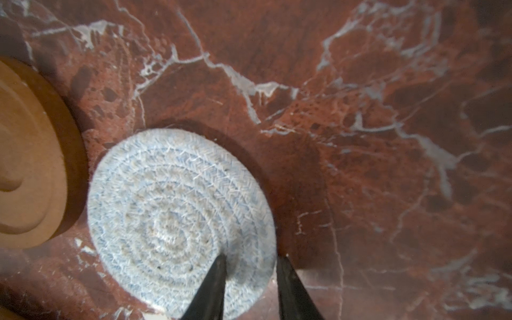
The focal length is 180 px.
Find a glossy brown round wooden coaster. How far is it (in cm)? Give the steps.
Pixel: (43, 158)
Opposite edges: (43, 78), (43, 241)
Apparent span = 241 - 78 = 163 px
Real span ≈ 9.0 cm
Depth = focal length × real span / apparent span = 180 × 9.0 / 163 = 9.9 cm
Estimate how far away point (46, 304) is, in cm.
13.7
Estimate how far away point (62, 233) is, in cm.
11.6
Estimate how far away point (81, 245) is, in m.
0.119
